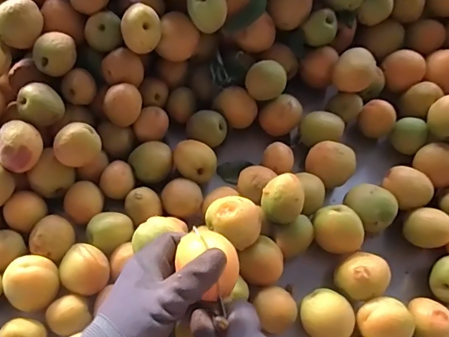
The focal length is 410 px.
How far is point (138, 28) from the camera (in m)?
0.41
